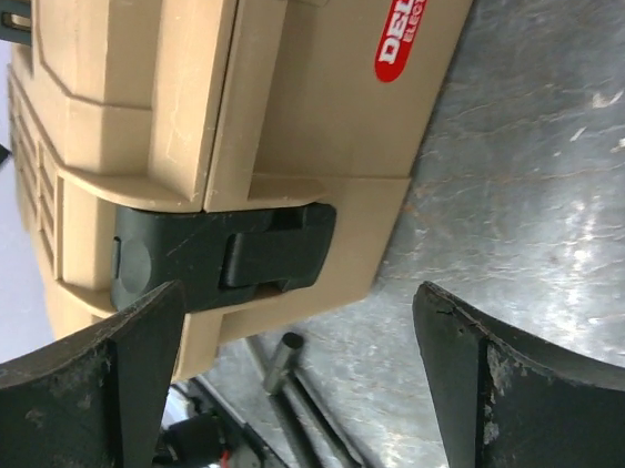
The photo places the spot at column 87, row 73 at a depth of 15.4cm.
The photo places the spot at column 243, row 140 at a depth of 17.1cm.
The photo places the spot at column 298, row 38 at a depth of 18.9cm.
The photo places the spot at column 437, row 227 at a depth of 29.3cm.
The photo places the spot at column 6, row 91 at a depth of 58.7cm.
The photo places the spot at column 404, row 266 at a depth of 31.7cm.
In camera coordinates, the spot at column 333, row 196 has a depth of 25.2cm.
